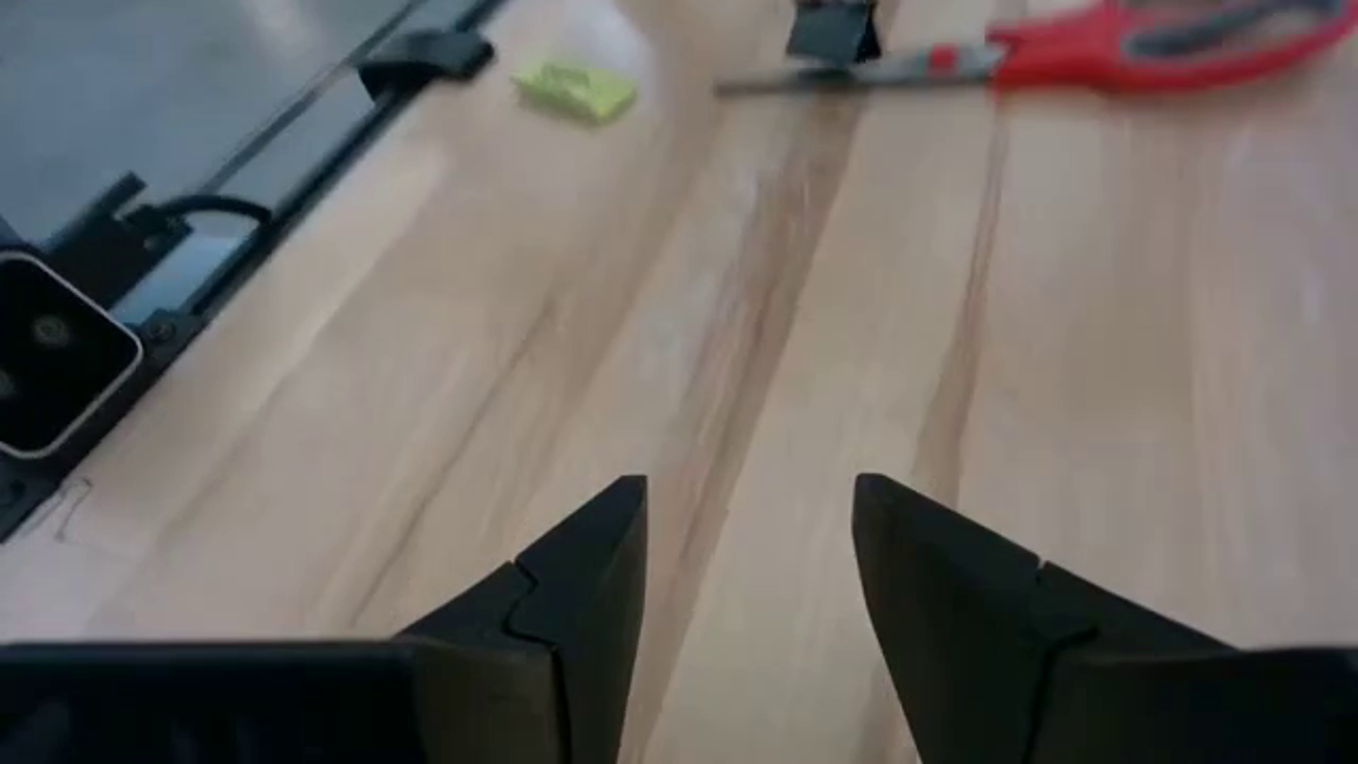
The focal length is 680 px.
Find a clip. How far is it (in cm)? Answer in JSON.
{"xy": [834, 32], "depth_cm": 24.2}
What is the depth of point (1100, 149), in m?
0.206
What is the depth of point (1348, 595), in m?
0.126
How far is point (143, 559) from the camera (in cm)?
17.3
